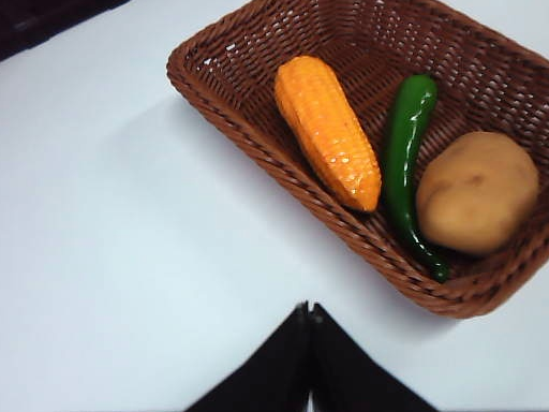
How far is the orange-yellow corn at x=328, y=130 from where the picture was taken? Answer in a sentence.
The orange-yellow corn at x=328, y=130 lies at roughly 0.317 meters from the camera.
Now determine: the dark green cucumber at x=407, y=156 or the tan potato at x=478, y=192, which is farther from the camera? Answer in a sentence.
Comparing how far the dark green cucumber at x=407, y=156 and the tan potato at x=478, y=192 are from the camera, the farther is the dark green cucumber.
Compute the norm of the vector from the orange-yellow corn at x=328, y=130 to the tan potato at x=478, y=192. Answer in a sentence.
A string stretched from the orange-yellow corn at x=328, y=130 to the tan potato at x=478, y=192 would measure 0.105 meters.
